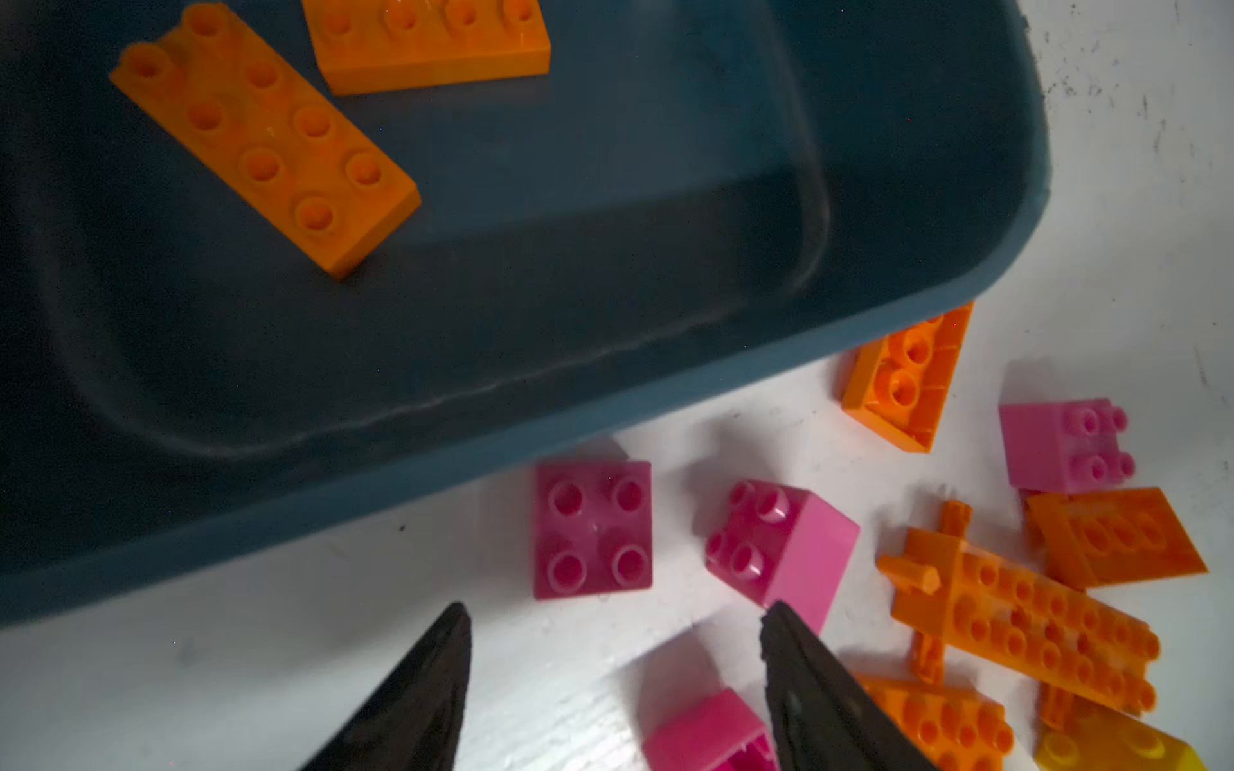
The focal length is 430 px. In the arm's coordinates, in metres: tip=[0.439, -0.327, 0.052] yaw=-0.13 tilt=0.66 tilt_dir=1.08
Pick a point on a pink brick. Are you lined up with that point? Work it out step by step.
Pink brick: pixel (1060, 437)
Spot straight below the gripper: (593, 600)
Offset right in the image ≈ 0.175 m
Offset up in the image ≈ 0.039 m
Image right, in the arm's axes = (cos(yaw), sin(yaw)) = (cos(-0.13), sin(-0.13)) = (0.992, -0.130)
Image up, in the arm's axes = (-sin(yaw), cos(yaw)) = (0.130, 0.992)
Move = offset right × image right + offset up × image up = 0.175 × (0.992, -0.130) + 0.039 × (0.130, 0.992) = (0.179, 0.016) m
Target = tip + move = (0.439, -0.327) + (0.179, 0.016) = (0.618, -0.311) m
Distance to move = √(0.179² + 0.016²) = 0.180 m
Lined up (within 0.02 m)? 0.180 ≥ 0.02, so no
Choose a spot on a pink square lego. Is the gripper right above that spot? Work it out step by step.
Pink square lego: pixel (593, 499)
Spot straight below the gripper: (593, 600)
Offset right in the image ≈ 0.000 m
Offset up in the image ≈ 0.024 m
Image right, in the arm's axes = (cos(yaw), sin(yaw)) = (cos(-0.13), sin(-0.13)) = (0.992, -0.130)
Image up, in the arm's axes = (-sin(yaw), cos(yaw)) = (0.130, 0.992)
Move = offset right × image right + offset up × image up = 0.000 × (0.992, -0.130) + 0.024 × (0.130, 0.992) = (0.003, 0.024) m
Target = tip + move = (0.439, -0.327) + (0.003, 0.024) = (0.442, -0.303) m
Distance to move = √(0.003² + 0.024²) = 0.024 m
Lined up (within 0.02 m)? 0.024 ≥ 0.02, so no
